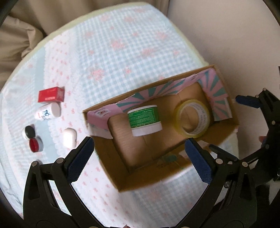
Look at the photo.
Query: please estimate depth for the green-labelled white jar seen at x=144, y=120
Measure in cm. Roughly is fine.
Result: about 18 centimeters
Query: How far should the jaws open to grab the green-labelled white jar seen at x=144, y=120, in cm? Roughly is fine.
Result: about 5 centimeters
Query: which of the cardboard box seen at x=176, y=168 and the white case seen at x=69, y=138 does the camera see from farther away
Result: the white case
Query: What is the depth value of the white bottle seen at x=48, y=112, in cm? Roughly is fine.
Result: about 21 centimeters
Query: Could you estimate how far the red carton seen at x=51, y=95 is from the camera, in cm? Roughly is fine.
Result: about 21 centimeters
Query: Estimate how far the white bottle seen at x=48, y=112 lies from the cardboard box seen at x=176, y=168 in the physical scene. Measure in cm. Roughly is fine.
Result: about 32 centimeters
